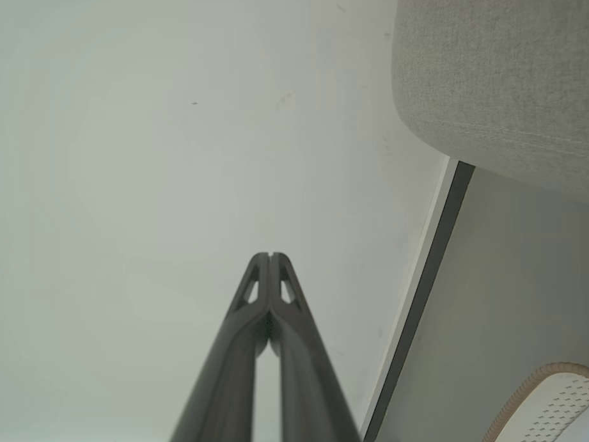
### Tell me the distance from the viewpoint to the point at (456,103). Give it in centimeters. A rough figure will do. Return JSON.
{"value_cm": 26}

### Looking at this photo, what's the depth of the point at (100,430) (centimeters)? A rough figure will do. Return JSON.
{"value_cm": 83}

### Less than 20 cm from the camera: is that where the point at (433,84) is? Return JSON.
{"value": false}

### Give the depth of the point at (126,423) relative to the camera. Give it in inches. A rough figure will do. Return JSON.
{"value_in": 33}

